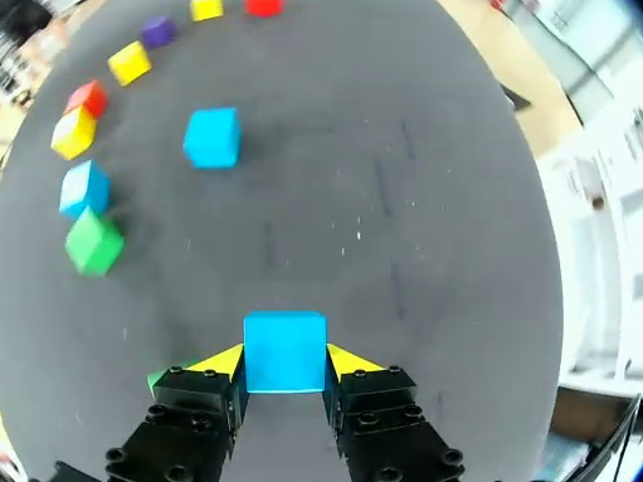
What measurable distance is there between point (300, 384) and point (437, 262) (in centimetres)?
13.8

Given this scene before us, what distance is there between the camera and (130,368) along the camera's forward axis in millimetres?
137

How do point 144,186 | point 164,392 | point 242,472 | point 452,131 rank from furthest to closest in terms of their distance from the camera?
point 452,131, point 144,186, point 242,472, point 164,392

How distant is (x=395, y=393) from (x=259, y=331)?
52mm

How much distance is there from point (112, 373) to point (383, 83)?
33.7cm

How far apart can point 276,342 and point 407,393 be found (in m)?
0.05

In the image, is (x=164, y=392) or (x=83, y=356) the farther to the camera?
(x=83, y=356)

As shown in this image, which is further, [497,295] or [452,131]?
[452,131]

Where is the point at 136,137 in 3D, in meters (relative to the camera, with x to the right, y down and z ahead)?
(-0.156, -0.092, 0.176)

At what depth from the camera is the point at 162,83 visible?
192 mm

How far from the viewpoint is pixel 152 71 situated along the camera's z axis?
0.20m

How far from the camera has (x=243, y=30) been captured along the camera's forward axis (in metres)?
0.22

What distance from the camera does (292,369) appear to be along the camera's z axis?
0.289 ft

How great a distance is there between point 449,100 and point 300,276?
0.23 meters

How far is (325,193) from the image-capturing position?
0.599 ft

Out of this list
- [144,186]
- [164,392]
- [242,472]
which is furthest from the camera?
[144,186]

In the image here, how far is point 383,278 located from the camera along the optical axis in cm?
17.4

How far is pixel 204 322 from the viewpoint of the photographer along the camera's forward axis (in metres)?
0.15

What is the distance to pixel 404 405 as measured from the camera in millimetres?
65

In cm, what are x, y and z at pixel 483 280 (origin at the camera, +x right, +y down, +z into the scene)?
(13.2, 3.0, 18.5)

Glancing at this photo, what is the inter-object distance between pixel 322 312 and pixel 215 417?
0.368 ft

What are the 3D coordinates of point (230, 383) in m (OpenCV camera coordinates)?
(-0.027, 0.043, 0.069)

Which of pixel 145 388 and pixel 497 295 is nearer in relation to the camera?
pixel 145 388
